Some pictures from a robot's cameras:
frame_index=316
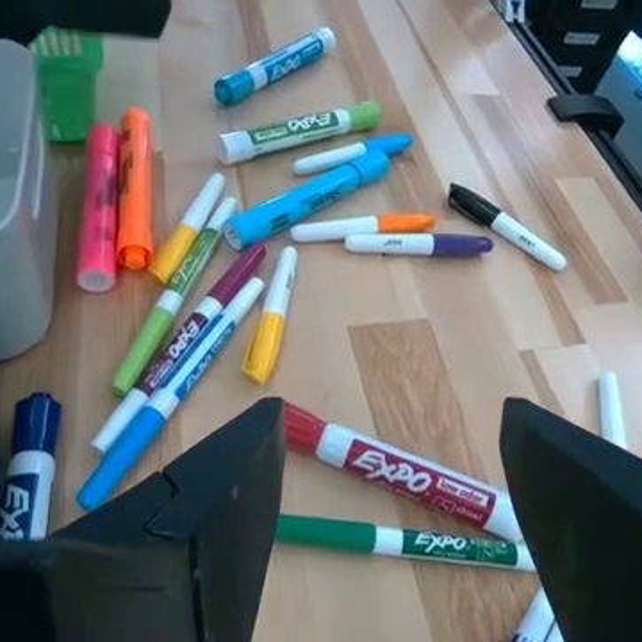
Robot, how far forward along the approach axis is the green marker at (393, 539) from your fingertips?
3.6 inches.
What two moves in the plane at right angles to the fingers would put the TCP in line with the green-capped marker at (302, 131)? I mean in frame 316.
1.5 inches to the left / 1.9 inches up.
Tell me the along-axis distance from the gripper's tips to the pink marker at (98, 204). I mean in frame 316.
8.4 inches.
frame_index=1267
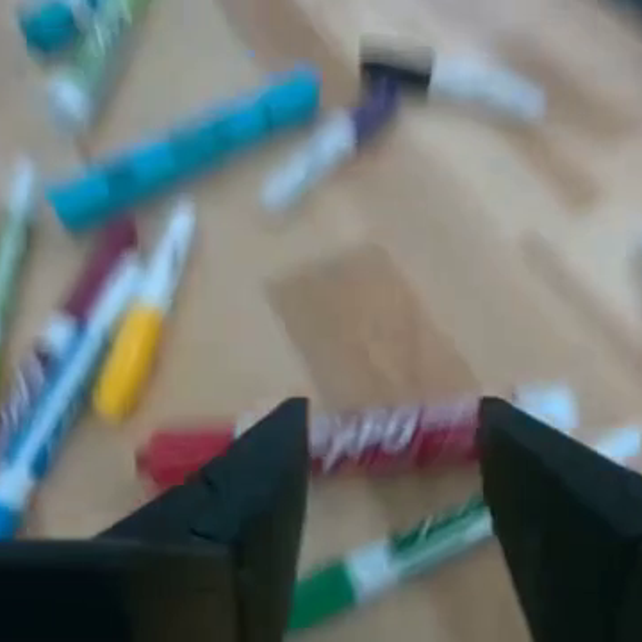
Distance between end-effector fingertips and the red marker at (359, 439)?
1.9 inches.
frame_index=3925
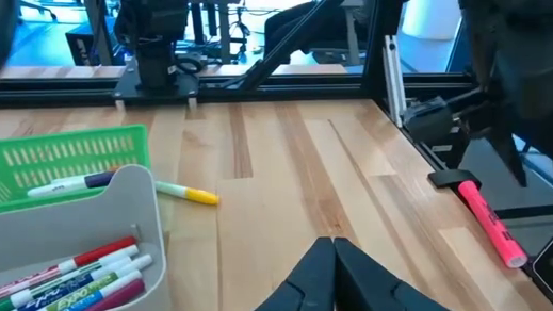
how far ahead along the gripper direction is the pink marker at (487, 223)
9.2 inches.
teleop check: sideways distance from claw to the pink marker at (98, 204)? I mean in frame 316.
5.6 inches to the left.
